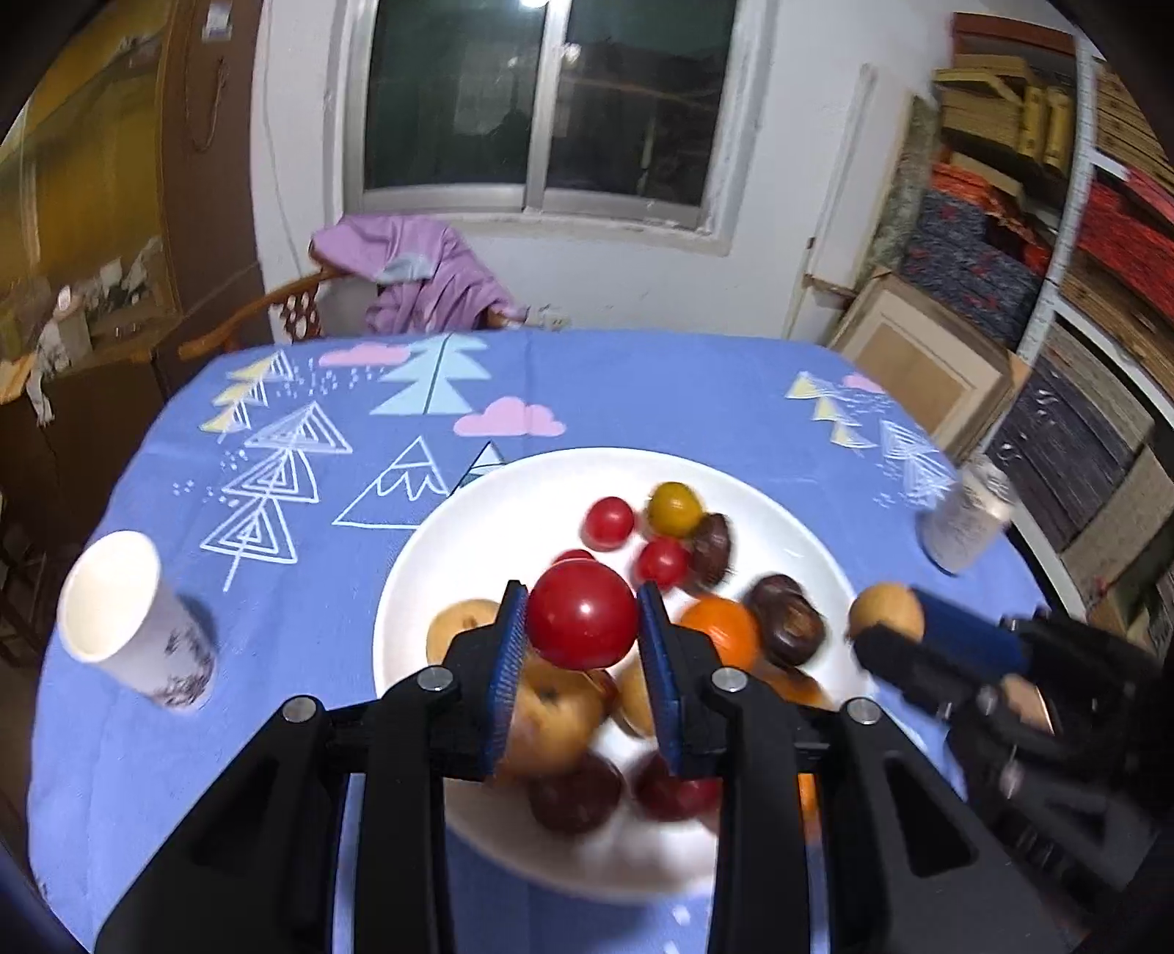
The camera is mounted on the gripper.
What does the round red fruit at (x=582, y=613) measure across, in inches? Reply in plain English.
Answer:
In reality, the round red fruit at (x=582, y=613) is 1.1 inches wide.
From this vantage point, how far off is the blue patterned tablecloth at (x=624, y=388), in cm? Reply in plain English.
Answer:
The blue patterned tablecloth at (x=624, y=388) has a depth from the camera of 41.0 centimeters.
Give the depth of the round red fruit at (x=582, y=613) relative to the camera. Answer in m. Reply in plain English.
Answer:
The round red fruit at (x=582, y=613) sits 0.106 meters from the camera.
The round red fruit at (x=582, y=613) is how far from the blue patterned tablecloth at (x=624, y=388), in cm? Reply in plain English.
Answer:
Going straight from the blue patterned tablecloth at (x=624, y=388) to the round red fruit at (x=582, y=613) covers 32.9 centimeters.
